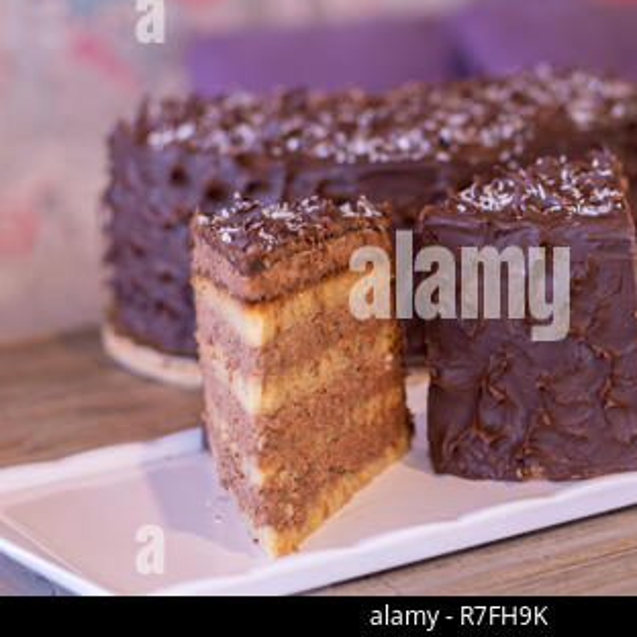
> From where this photo was taken, how far away is the layered cake slice located at (295, 362)?
1) 36.8 centimetres
2) 19.9 centimetres
3) 68.1 centimetres
3)
> What depth does the camera see the round chocolate cake located at (350, 166) at?
1) 81.1 centimetres
2) 38.3 centimetres
3) 18.1 centimetres
4) 8.5 centimetres
1)
> depth of the point at (346, 437)
1) 100.7 centimetres
2) 141.9 centimetres
3) 71.4 centimetres
4) 50.6 centimetres
3)
> Is the point at (482, 319) less than 100 centimetres away from where the picture was taken?
1) No
2) Yes
2)
> Compute the depth of the point at (54, 546) in camera coordinates.
1) 100.2 centimetres
2) 45.4 centimetres
3) 67.5 centimetres
3)
> Measure the straight-line distance from the round chocolate cake located at (350, 166) to the layered cake slice located at (295, 362).
1) 15.2 centimetres
2) 22.0 centimetres
3) 10.5 centimetres
1)
> From the camera's point of view, is the point at (444, 297) more than 100 centimetres away?
1) Yes
2) No
2)
